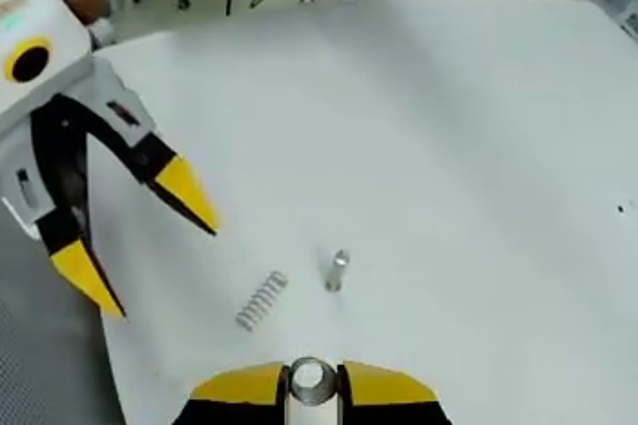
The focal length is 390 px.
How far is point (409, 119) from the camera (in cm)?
42.9
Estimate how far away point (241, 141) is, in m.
0.399
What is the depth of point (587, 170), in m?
0.408
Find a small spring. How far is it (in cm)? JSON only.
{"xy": [257, 305], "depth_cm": 30.3}
